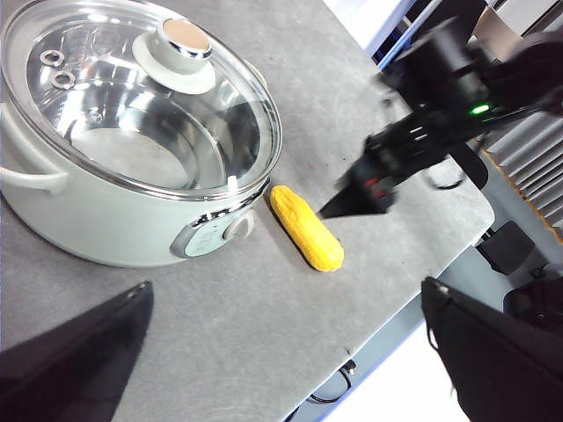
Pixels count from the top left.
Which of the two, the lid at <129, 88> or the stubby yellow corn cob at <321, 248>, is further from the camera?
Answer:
The stubby yellow corn cob
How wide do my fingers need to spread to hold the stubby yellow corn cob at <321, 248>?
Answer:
4.3 cm
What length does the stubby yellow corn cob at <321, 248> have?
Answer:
13.3 cm
